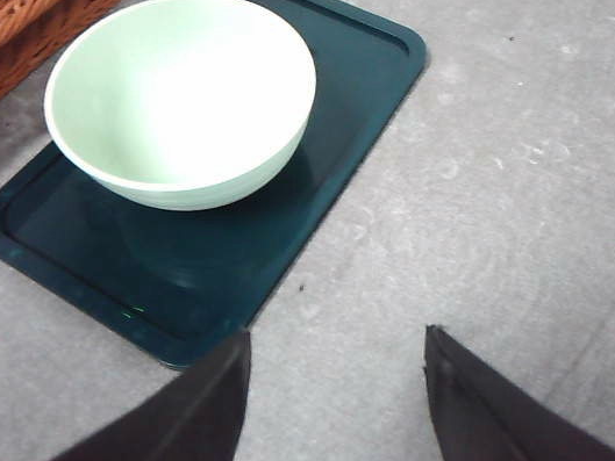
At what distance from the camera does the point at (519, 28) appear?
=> Approximately 37.1 cm
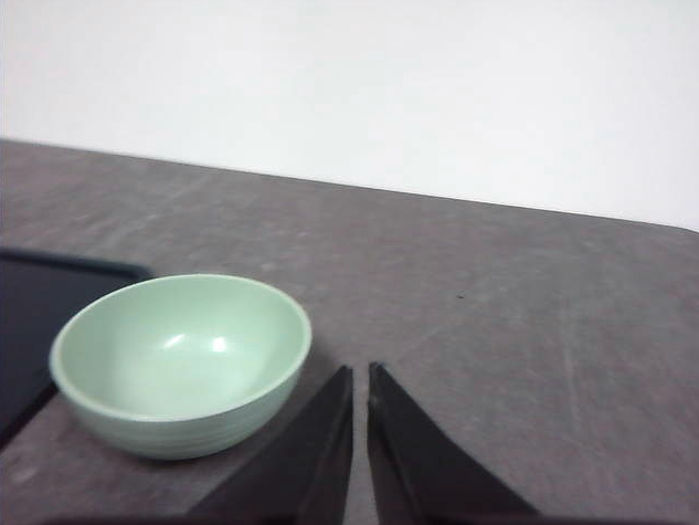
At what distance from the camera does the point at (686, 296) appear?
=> Approximately 51.4 cm
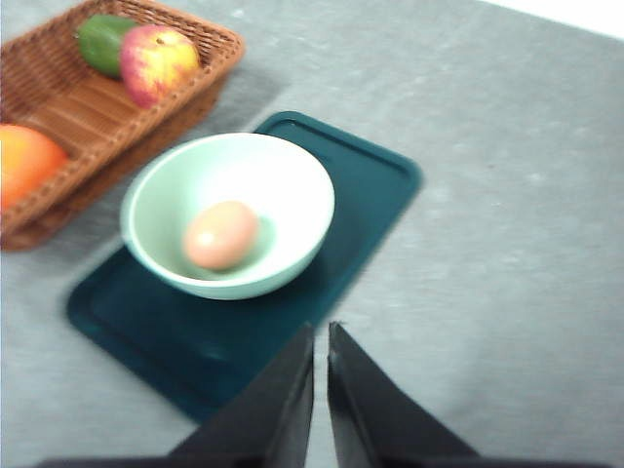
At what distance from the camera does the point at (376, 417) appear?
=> Approximately 7.7 cm
